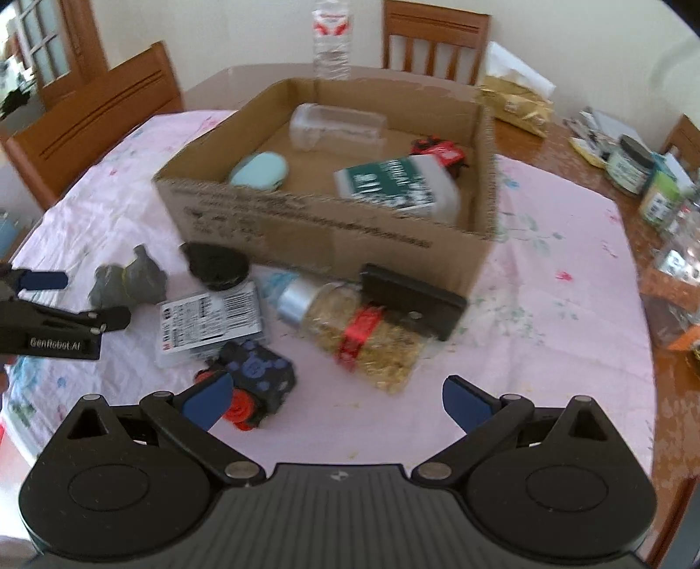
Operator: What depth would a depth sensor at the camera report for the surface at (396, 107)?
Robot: 33.9 cm
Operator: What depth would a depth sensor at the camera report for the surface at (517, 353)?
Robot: 21.2 cm
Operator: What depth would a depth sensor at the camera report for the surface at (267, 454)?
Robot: 18.1 cm
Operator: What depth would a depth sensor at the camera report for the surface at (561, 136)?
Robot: 42.0 cm
